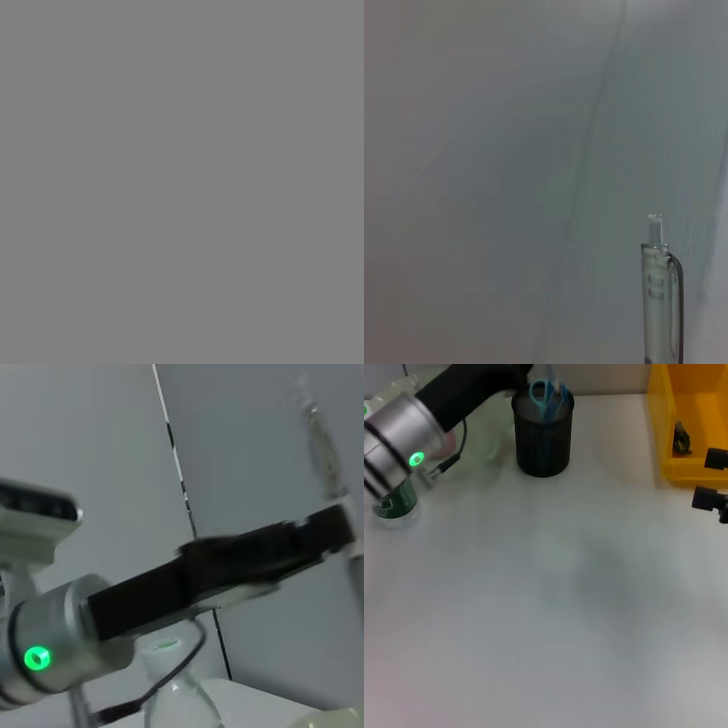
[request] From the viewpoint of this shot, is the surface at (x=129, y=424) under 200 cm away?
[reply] Yes
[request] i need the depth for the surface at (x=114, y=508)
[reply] 95.0 cm
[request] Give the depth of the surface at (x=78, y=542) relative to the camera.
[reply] 93.2 cm
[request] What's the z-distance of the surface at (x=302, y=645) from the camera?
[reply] 83.0 cm
